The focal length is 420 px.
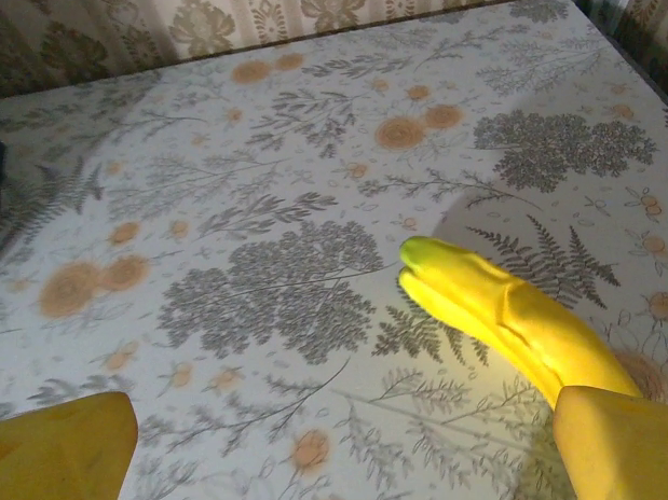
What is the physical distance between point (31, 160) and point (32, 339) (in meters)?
0.201

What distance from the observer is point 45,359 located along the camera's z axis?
279mm

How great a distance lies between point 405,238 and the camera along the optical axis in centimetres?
29.5

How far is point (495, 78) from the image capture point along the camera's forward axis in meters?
0.380

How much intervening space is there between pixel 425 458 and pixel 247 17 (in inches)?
17.52

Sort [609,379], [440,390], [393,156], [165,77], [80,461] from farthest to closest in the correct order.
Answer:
1. [165,77]
2. [393,156]
3. [440,390]
4. [609,379]
5. [80,461]

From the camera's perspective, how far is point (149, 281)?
0.303 meters

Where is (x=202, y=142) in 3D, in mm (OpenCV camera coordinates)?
(-119, -97, 381)

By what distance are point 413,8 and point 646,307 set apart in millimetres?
381

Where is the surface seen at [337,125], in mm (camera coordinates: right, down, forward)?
(3, -109, 370)

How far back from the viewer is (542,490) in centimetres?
20.2

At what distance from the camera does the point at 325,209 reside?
1.047ft

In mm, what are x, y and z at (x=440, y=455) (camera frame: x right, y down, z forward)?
(56, 107, 217)

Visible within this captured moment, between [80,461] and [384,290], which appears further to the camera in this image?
[384,290]

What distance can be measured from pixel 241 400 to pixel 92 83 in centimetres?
40.4

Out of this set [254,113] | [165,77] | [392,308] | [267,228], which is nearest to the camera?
[392,308]

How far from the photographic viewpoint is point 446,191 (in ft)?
1.031

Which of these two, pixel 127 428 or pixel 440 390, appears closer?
pixel 127 428

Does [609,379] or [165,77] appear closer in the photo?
[609,379]

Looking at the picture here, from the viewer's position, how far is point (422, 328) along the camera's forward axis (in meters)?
0.257

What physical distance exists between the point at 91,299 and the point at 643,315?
36.1cm

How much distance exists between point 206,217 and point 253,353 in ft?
0.405

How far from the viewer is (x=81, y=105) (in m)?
0.440
